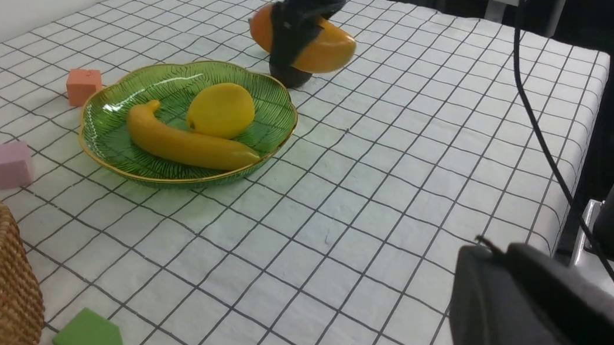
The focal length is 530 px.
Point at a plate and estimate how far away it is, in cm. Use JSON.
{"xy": [166, 82], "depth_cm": 69.0}
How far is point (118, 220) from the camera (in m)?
0.53
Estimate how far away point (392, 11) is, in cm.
96.5
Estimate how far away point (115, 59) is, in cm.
78.0
